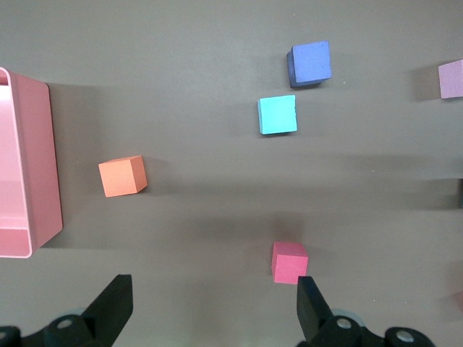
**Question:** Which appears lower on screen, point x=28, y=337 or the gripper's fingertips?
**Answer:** Point x=28, y=337.

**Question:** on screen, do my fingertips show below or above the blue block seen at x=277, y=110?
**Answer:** Below.

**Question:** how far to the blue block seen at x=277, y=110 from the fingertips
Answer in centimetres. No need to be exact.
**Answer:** Roughly 36 cm.

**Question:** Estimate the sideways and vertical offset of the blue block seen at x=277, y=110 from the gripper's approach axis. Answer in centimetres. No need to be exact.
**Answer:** Right by 8 cm, up by 15 cm.

